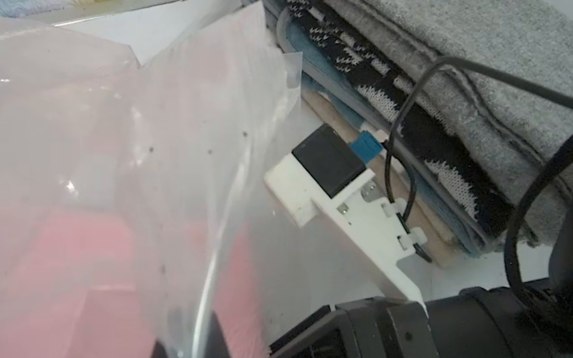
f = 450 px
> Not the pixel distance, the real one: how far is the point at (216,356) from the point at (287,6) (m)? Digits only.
0.410
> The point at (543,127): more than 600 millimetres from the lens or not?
No.
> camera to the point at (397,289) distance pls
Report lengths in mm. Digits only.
225
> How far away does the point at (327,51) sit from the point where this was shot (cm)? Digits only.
43.4
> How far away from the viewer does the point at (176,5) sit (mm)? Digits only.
504
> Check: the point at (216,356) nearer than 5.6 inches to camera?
Yes.
